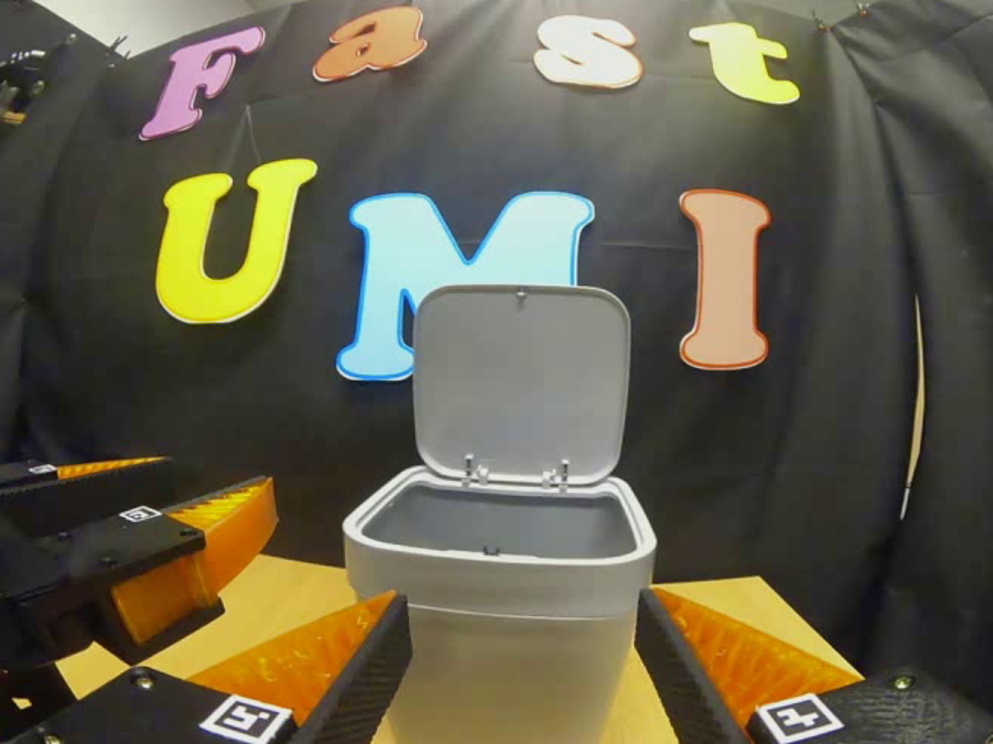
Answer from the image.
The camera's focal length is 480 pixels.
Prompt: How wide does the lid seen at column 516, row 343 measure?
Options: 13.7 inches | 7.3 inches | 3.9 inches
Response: 7.3 inches

